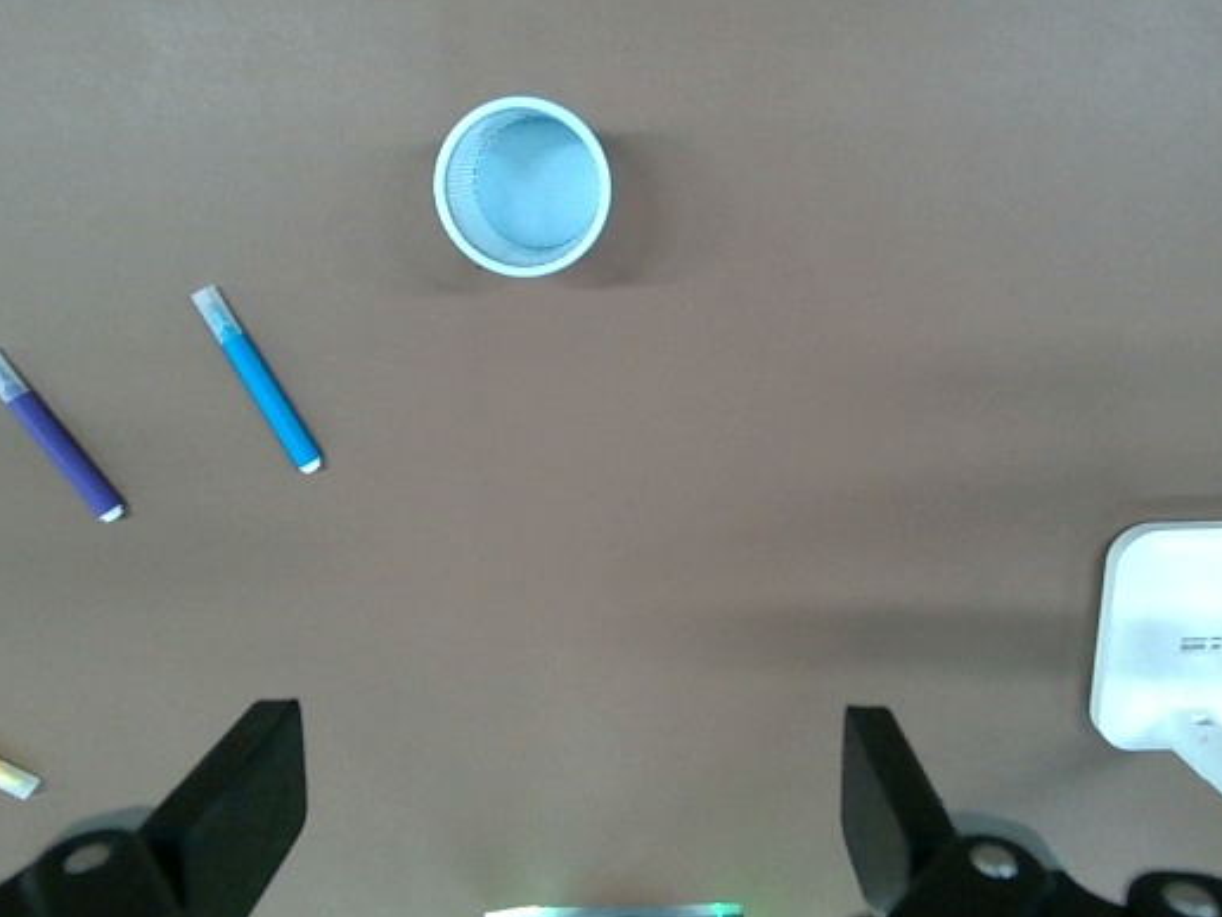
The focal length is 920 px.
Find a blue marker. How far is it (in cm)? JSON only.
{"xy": [259, 382], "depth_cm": 58.1}
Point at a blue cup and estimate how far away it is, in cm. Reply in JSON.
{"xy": [526, 183], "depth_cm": 55.6}
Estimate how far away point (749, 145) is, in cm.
55.6
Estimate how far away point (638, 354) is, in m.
0.59
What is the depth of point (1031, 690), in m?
0.65
